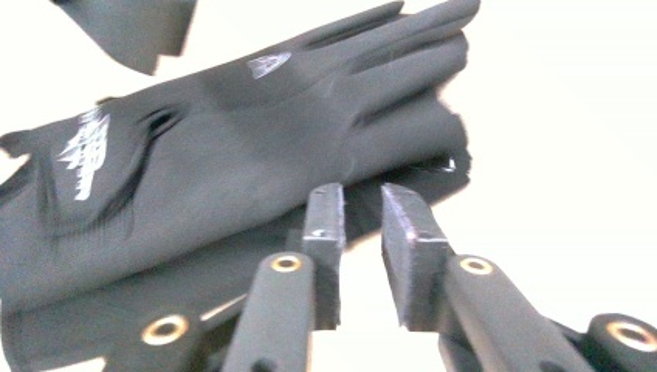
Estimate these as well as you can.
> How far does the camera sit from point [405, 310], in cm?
about 7.2 centimeters
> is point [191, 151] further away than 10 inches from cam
no
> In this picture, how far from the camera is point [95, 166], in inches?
about 6.5 inches
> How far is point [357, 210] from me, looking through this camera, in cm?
about 13.7 centimeters
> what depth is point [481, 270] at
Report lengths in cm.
about 6.5 centimeters
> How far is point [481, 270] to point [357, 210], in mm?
about 74 millimeters
